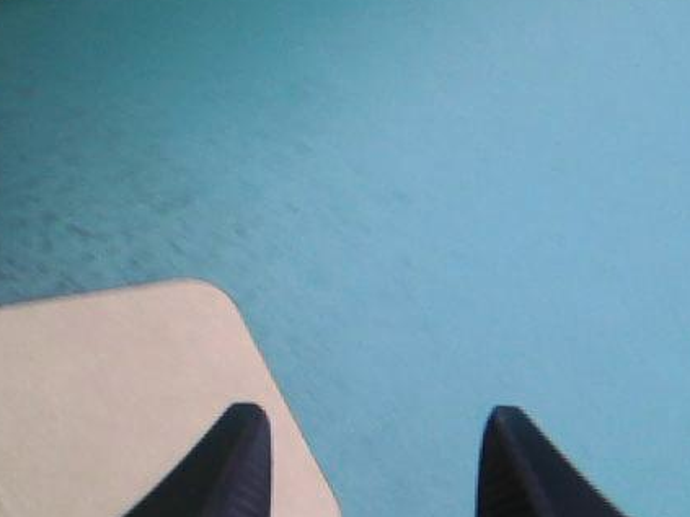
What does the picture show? Two dark gripper fingers are seen above a blue-teal surface with a flat, pale beige object with a rounded corner at the lower left.
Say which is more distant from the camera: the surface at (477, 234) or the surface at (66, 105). surface at (477, 234)
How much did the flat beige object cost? The photo can't tell me its price.
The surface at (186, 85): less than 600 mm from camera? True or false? true
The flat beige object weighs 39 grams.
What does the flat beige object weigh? 39 grams
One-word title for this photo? Gripper
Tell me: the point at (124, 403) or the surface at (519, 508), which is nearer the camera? surface at (519, 508)
